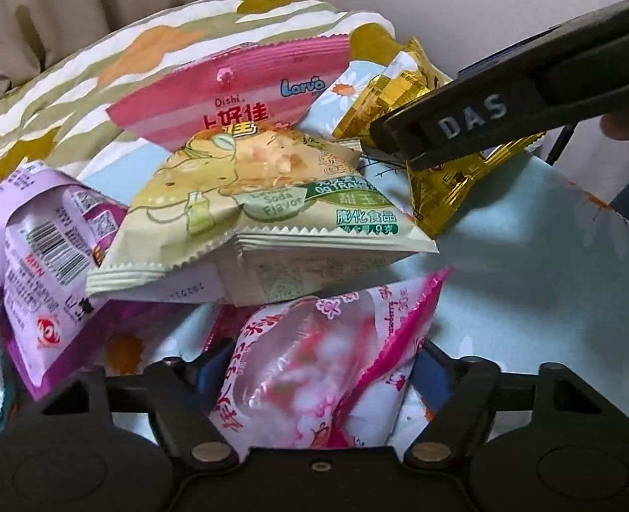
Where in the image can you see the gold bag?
[448,193]

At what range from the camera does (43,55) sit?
84.5 cm

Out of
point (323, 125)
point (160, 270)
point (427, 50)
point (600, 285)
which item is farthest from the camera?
point (427, 50)

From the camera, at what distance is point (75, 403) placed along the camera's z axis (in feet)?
0.25

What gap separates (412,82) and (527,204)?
0.09m

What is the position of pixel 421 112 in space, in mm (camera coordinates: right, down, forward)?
(32, -43, 103)

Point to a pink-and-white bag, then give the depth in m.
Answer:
[323, 373], 0.108 m

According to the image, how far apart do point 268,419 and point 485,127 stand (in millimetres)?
104

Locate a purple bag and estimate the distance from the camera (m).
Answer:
[43, 253], 0.116 m

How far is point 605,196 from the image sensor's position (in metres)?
0.62

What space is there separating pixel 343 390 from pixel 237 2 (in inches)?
42.88

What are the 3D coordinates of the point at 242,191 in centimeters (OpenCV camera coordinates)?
(-2.3, -2.1, 11.8)

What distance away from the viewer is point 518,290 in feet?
0.53

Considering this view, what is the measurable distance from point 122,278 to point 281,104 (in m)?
0.12

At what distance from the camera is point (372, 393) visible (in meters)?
0.11

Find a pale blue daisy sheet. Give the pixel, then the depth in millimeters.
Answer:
(552, 293), 154 millimeters

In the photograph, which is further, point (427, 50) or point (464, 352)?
point (427, 50)

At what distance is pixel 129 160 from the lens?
0.24m

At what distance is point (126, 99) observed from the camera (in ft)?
0.47

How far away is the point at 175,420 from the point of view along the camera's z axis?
70 millimetres

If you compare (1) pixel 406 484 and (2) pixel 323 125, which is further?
(2) pixel 323 125

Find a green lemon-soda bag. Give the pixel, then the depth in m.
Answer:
(253,203), 0.114 m
